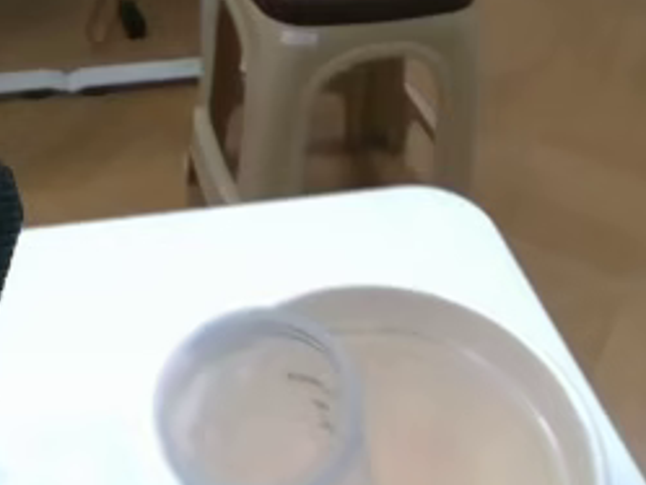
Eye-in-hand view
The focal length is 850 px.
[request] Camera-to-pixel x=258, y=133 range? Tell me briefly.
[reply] Pixel x=258, y=133 has a depth from the camera of 41.6 inches.
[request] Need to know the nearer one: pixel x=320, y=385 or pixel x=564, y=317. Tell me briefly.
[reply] Measured from the camera, the closer of pixel x=320, y=385 and pixel x=564, y=317 is pixel x=320, y=385.
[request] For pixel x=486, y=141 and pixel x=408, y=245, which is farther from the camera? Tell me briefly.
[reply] Between pixel x=486, y=141 and pixel x=408, y=245, the more distant from the lens is pixel x=486, y=141.
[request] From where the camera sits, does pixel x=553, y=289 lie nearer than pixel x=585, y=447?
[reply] No.
